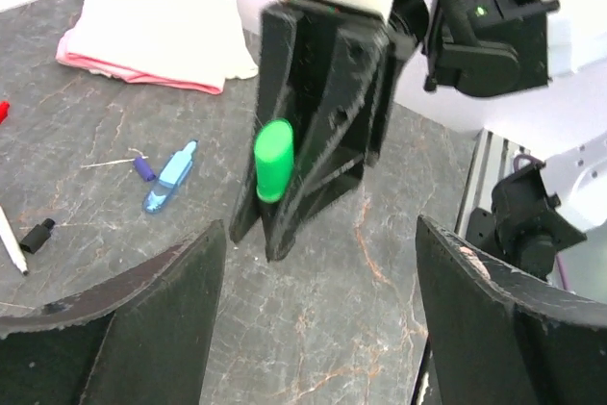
The purple cap lies to the gripper's left.
To be in line with the blue marker, the fingertips should slide 166 mm left.
